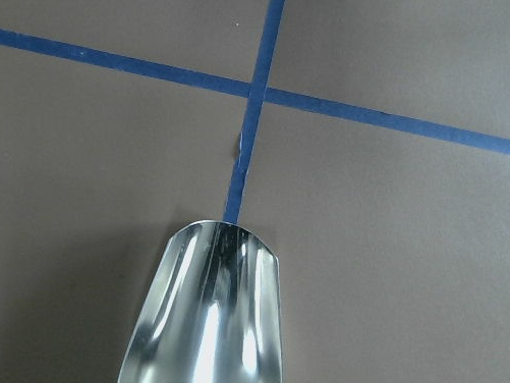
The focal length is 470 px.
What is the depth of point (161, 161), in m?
0.312
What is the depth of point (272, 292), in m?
0.306
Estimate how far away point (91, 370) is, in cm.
31.1
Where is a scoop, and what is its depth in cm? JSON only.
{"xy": [205, 345], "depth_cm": 28.7}
